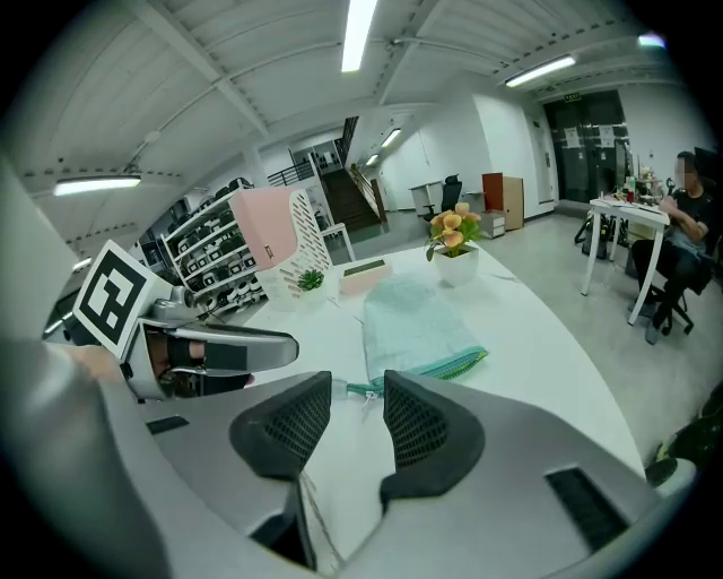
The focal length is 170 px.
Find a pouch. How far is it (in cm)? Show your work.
Position in the image: (412, 322)
Endpoints: (364, 335), (463, 322)
Size in the image = √((463 - 364)² + (335 - 322)²) = 100 px
Physical size ≈ 14.0 cm
Distance from the camera = focal length × physical size / size in the image = 170 × 14.0 / 100 = 23.8 cm
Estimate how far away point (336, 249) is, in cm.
382.2
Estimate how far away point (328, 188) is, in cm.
472.3
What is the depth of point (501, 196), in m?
2.038
